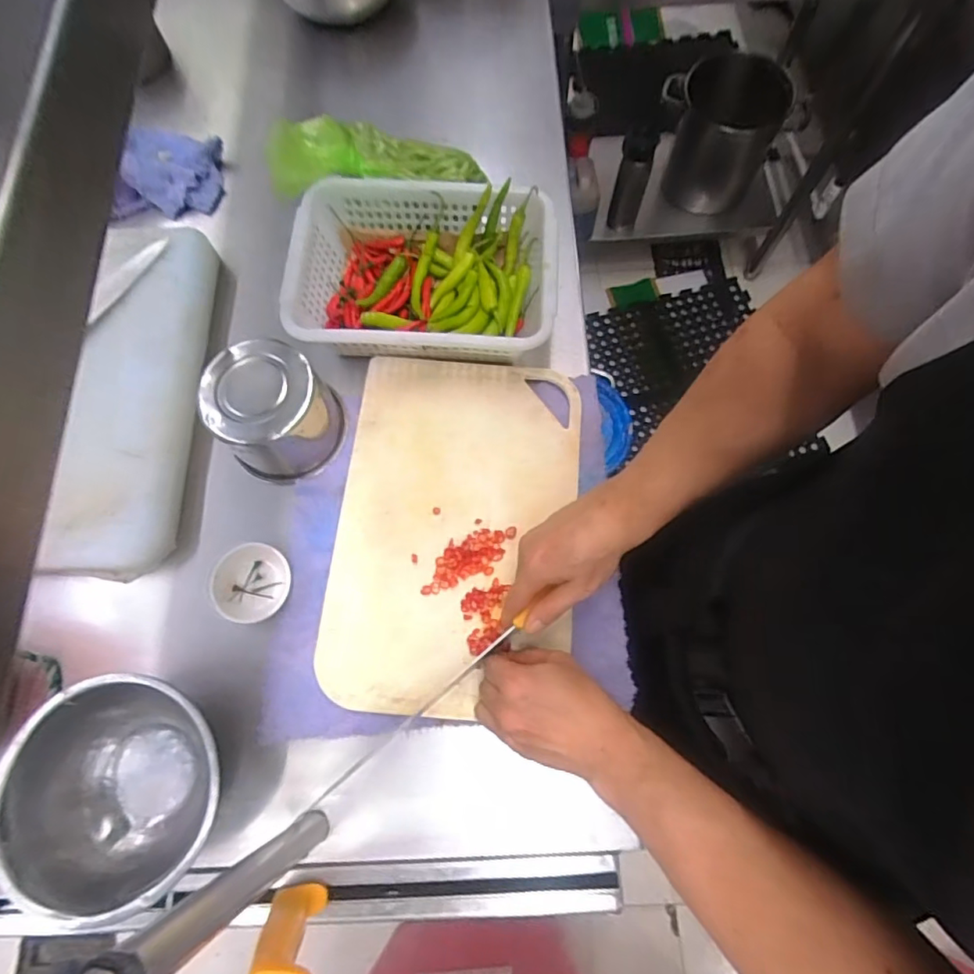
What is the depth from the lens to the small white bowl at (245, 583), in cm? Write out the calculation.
Edges: (251, 542), (251, 624)
Physical size parallel to the image plane ≈ 7.8 cm
Apparent size = 624 − 542 = 82 px
Focal length ≈ 550 px
Depth = focal length × physical size ÷ apparent size = 550 × 7.8 ÷ 82 = 52.3 cm
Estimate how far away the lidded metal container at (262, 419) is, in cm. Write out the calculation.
Edges: (220, 351), (325, 465)
Physical size parallel to the image plane ≈ 15.2 cm
Apparent size = √((325 − 220)² + (465 − 351)²) = 155 px
Depth = focal length × physical size ÷ apparent size = 550 × 15.2 ÷ 155 = 53.9 cm
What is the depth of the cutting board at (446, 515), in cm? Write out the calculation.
Edges: (476, 364), (409, 715)
Physical size parallel to the image plane ≈ 34.8 cm
Apparent size = √((476 − 409)² + (715 − 364)²) = 357 px
Depth = focal length × physical size ÷ apparent size = 550 × 34.8 ÷ 357 = 53.6 cm
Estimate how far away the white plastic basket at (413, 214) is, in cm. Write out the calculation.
Edges: (285, 263), (558, 277)
Physical size parallel to the image plane ≈ 28.9 cm
Apparent size = √((558 − 285)² + (277 − 263)²) = 273 px
Depth = focal length × physical size ÷ apparent size = 550 × 28.9 ÷ 273 = 58.2 cm
